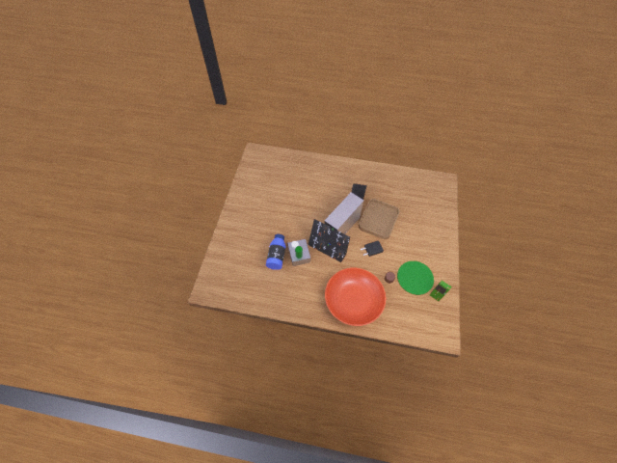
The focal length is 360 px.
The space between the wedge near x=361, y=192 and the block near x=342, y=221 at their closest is 43 millimetres.
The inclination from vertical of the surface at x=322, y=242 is 17°.
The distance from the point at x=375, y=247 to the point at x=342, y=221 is 137 millimetres.
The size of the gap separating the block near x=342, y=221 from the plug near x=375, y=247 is 66 millimetres.
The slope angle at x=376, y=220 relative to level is 0°.
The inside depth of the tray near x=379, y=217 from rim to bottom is 13 millimetres.
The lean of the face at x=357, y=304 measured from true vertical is 90°.
